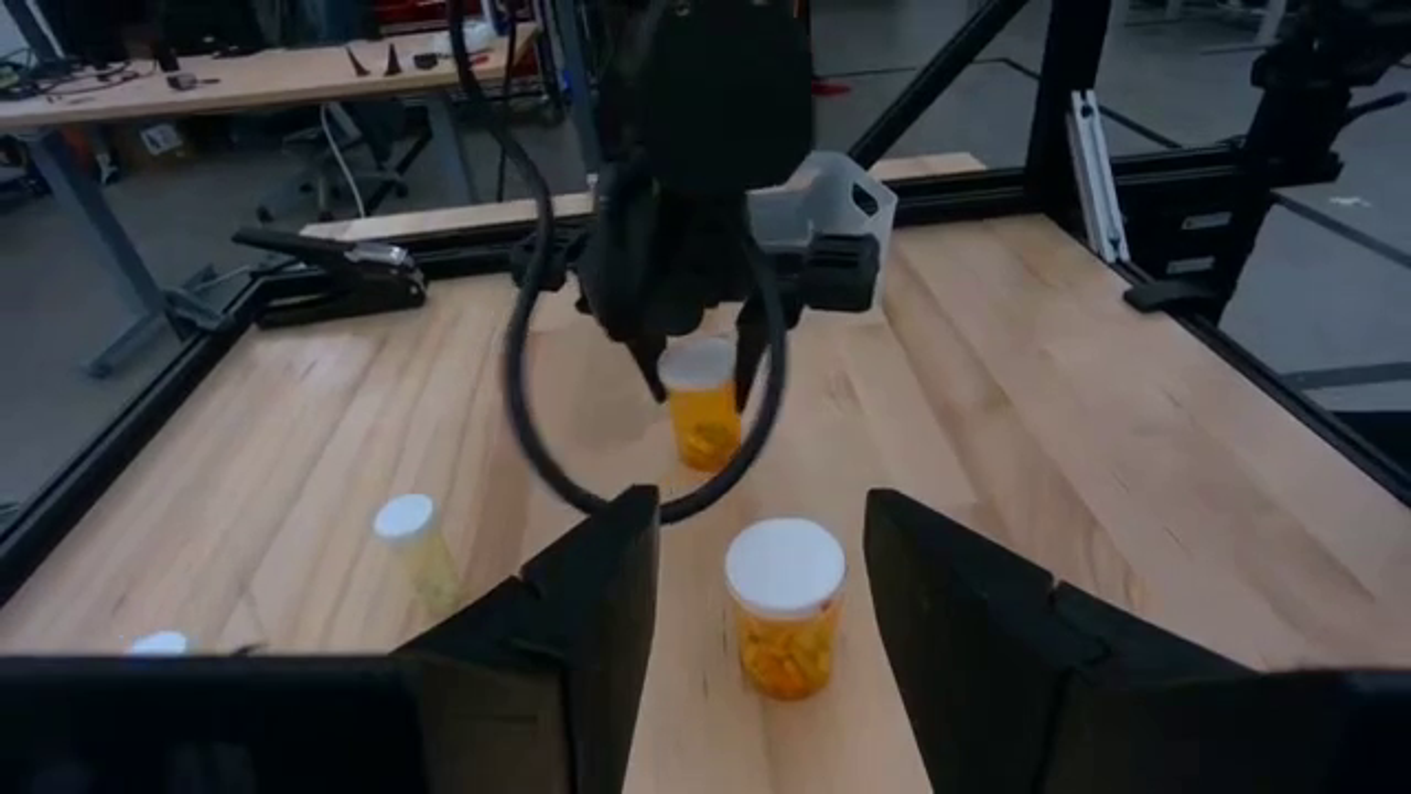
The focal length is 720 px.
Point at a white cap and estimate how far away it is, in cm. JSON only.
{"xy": [785, 563], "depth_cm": 27.1}
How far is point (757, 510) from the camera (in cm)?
38.6
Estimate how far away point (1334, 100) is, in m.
0.63
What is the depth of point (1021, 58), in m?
4.28
